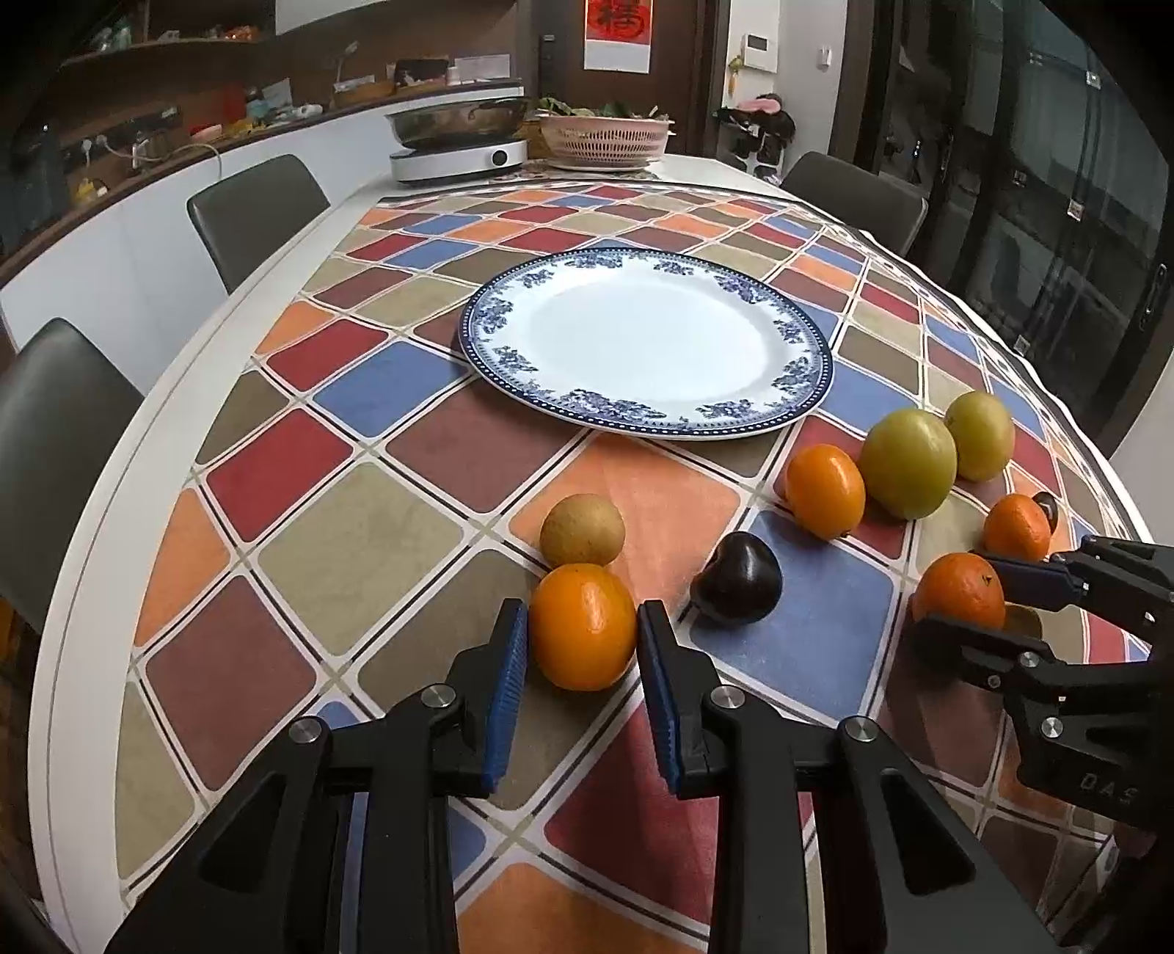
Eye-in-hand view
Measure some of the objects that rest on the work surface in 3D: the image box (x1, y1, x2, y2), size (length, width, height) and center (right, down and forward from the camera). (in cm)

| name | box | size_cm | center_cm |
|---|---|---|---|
| dark purple fruit | [690, 531, 783, 626] | [2.5, 2.4, 2.5] | [4.6, 3.7, 13.3] |

